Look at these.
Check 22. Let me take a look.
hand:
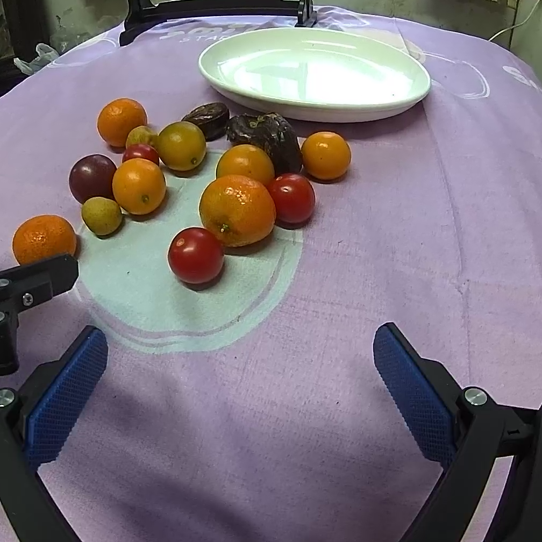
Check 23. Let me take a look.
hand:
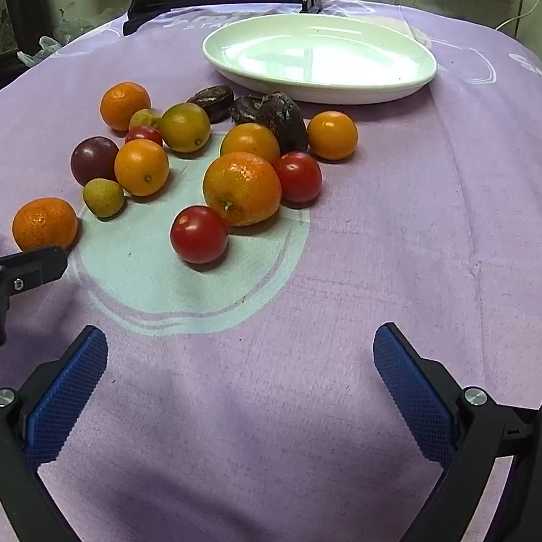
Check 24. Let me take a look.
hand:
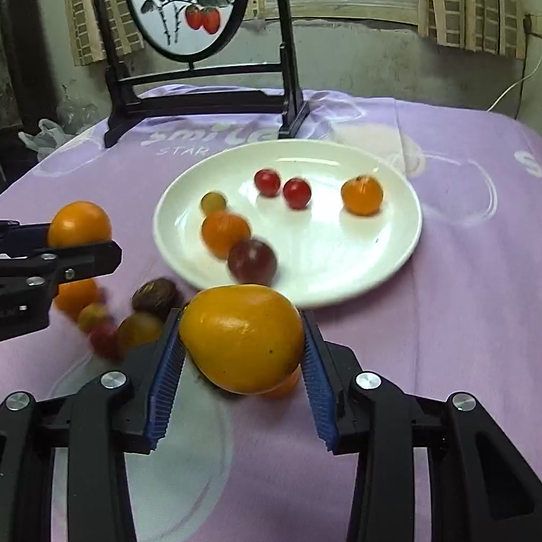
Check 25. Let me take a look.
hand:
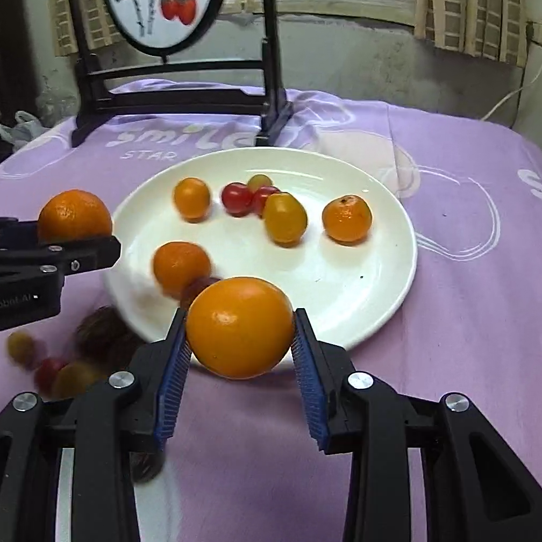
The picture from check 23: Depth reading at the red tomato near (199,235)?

Depth: 6.3 inches.

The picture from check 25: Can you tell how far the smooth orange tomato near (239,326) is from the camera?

Its depth is about 4.0 inches.

